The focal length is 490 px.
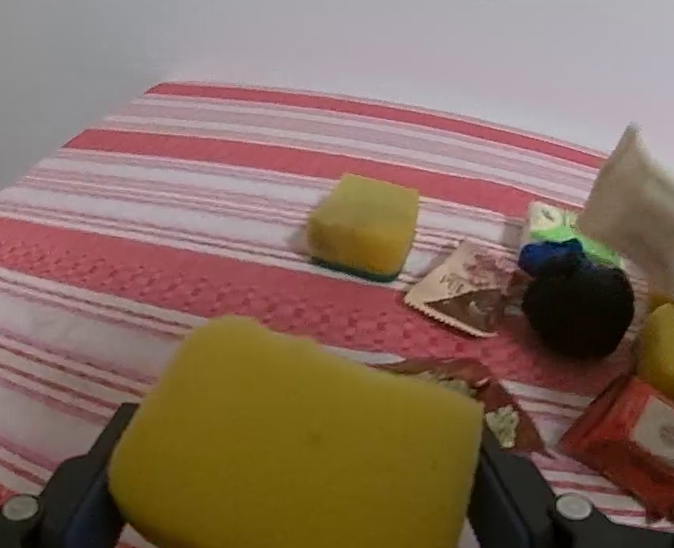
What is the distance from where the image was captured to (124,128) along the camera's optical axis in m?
0.410

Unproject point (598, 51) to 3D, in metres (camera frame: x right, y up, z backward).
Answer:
(0.293, 0.243, -0.437)

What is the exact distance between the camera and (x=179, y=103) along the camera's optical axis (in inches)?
18.23

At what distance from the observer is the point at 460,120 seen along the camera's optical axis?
487 millimetres

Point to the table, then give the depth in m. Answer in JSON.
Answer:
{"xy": [10, 315], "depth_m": 0.215}

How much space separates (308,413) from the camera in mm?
90

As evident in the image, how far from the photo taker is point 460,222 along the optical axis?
31.8cm

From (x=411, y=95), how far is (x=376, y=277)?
1.086 feet

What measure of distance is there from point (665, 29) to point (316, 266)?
0.489 metres

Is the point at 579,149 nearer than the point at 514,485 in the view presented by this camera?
No

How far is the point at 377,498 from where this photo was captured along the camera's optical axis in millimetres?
80

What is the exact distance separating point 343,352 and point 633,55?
18.99 inches

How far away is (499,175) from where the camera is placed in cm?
39.0

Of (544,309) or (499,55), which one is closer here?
(544,309)

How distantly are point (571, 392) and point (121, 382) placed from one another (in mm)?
210

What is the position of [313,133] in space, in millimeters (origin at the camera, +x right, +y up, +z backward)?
(-20, 126, -420)

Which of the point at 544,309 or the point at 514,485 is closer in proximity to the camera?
the point at 514,485

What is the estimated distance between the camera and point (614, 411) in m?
0.174
